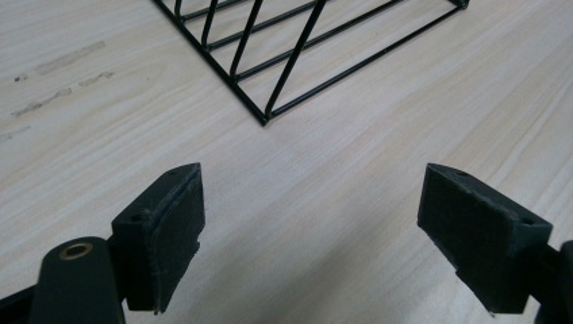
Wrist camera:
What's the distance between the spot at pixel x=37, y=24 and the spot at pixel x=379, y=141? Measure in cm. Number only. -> 22.0
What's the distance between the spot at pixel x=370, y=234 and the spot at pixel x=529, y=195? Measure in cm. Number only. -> 8.9
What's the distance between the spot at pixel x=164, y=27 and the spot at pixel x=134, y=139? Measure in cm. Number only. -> 8.6
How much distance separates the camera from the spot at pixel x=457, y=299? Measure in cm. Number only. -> 12.4
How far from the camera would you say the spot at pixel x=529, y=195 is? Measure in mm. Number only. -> 150
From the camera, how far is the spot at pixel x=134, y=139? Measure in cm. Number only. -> 14.9
